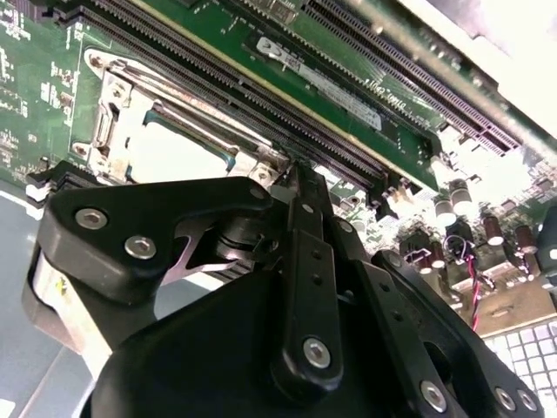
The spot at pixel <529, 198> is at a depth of 0.147 meters.
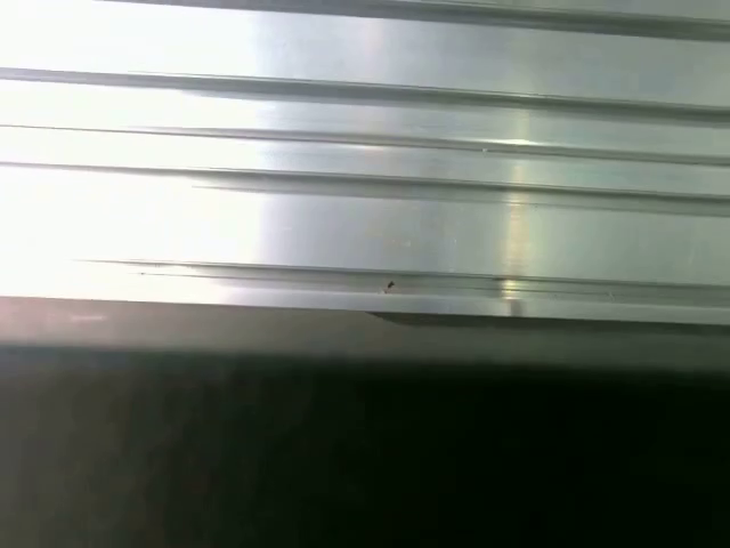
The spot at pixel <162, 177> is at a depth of 0.189 meters.
